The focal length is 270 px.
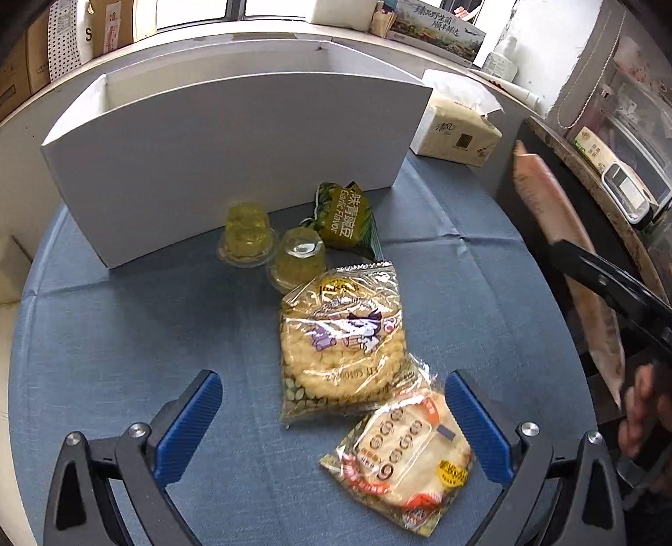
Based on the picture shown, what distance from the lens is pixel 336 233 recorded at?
18.9cm

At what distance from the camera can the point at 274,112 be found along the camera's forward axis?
14.7cm

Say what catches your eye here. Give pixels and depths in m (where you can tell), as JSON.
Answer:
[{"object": "red-and-white cracker packet", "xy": [403, 463], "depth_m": 0.117}, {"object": "clear corn-snack bag", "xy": [340, 341]}, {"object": "open white box", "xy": [209, 143], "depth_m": 0.141}, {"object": "blue cloth", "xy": [121, 341], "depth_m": 0.136}, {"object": "green garlic-pea packet", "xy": [344, 218], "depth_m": 0.194}]

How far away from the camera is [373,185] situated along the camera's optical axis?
263mm

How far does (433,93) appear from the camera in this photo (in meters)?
0.29

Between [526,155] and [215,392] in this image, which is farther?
[526,155]

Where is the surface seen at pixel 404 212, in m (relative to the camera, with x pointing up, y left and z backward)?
(0.061, -0.068, -0.260)

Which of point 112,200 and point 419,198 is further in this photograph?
point 419,198

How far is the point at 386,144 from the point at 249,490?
0.28 meters

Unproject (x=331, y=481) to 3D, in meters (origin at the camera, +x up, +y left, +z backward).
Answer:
(-0.117, 0.003, -0.120)

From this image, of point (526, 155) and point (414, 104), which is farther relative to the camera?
point (414, 104)

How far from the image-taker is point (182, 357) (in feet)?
0.47

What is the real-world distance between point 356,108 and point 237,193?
10.8 cm

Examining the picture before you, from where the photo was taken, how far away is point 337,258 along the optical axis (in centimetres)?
20.9

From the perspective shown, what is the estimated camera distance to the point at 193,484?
101 millimetres

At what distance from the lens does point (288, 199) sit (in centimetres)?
22.1

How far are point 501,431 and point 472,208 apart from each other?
11.54 inches

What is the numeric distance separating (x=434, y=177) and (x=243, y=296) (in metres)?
0.27
